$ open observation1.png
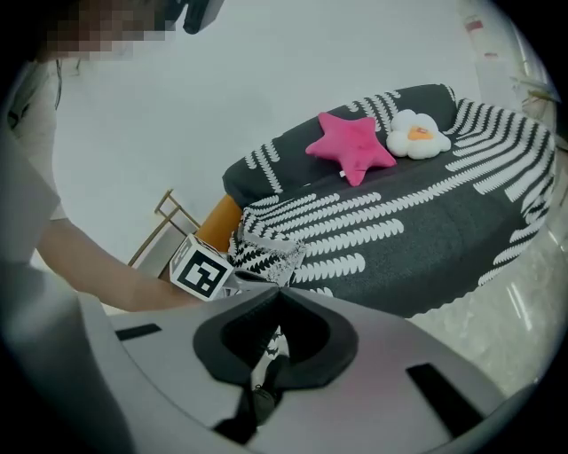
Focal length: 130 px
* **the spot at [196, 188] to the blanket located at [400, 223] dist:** 112 cm
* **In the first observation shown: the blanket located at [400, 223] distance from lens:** 27 cm
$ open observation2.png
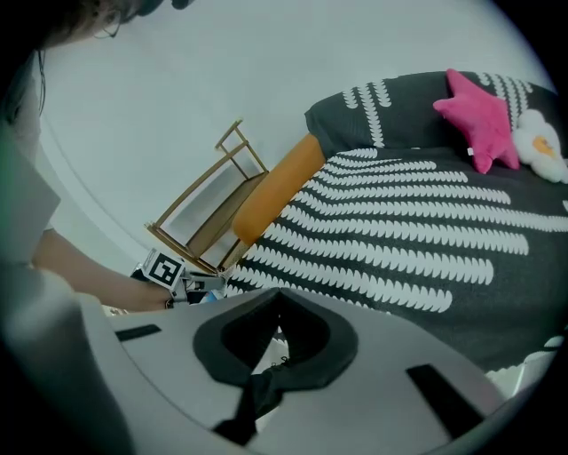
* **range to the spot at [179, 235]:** 75 cm
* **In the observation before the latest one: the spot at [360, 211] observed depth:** 36 cm
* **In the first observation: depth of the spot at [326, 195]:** 50 cm
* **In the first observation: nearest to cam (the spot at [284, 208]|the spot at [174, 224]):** the spot at [284, 208]
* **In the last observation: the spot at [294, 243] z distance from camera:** 33 cm
